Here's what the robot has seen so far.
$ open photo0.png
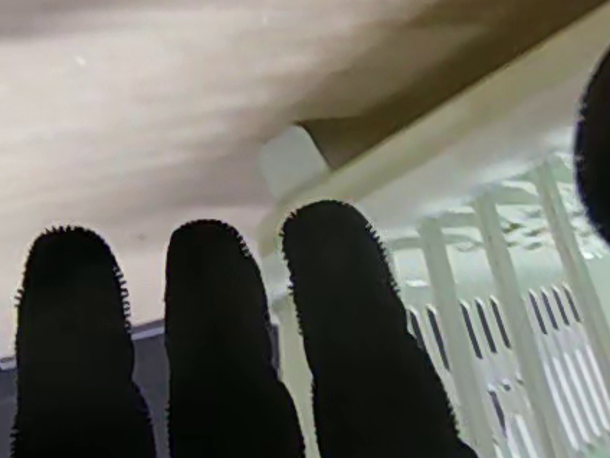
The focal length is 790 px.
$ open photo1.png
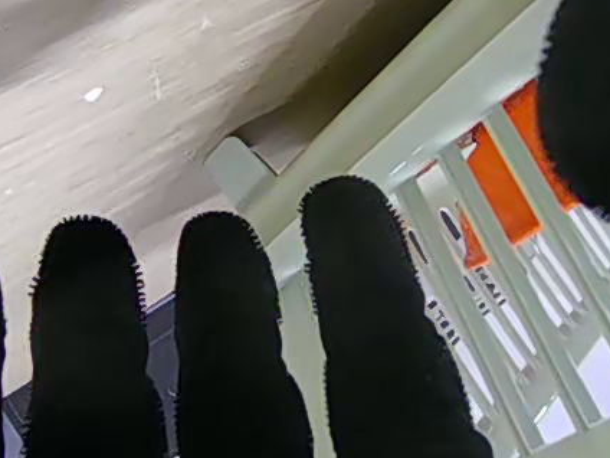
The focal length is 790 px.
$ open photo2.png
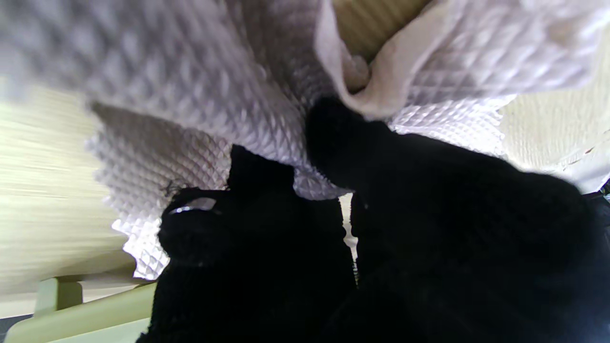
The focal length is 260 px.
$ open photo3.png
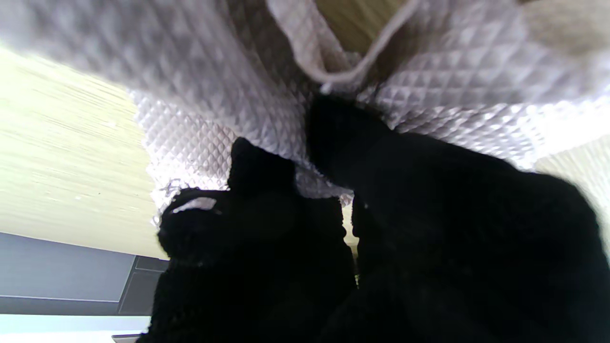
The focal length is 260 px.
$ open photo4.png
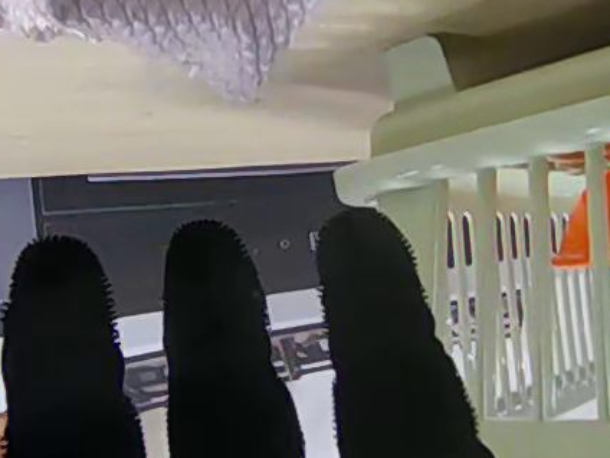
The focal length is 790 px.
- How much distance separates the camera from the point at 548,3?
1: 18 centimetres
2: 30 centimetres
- 2
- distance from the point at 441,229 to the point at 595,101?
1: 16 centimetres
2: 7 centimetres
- 2
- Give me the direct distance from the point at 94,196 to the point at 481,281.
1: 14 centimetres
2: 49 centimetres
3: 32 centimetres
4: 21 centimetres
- 3
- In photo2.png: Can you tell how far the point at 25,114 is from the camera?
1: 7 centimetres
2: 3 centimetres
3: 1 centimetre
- 1
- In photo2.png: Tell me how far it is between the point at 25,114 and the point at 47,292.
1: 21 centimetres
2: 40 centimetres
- 1
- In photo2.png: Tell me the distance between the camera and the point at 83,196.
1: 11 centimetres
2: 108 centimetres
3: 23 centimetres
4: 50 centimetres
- 1
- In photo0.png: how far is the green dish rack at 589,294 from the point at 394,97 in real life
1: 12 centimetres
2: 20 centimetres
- 1
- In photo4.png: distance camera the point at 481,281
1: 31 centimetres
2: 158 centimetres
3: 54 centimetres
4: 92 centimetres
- 1
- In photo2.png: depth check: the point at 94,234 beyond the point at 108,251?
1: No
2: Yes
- 1
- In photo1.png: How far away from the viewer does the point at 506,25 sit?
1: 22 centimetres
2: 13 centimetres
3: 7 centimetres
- 1
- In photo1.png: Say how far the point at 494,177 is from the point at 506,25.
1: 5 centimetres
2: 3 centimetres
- 1
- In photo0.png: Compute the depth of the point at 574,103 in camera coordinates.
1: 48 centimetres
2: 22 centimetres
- 2
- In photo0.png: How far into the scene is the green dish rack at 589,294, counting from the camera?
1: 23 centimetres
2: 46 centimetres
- 1
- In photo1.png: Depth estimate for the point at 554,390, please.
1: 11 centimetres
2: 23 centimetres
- 2
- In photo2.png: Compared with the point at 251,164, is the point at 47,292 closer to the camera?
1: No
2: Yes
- 1
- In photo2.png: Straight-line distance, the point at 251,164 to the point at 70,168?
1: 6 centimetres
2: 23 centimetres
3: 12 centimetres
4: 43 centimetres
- 1
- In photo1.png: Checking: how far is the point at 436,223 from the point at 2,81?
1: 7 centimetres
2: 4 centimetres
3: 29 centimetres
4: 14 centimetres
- 4
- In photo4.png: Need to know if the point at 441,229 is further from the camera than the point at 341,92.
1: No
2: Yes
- 1
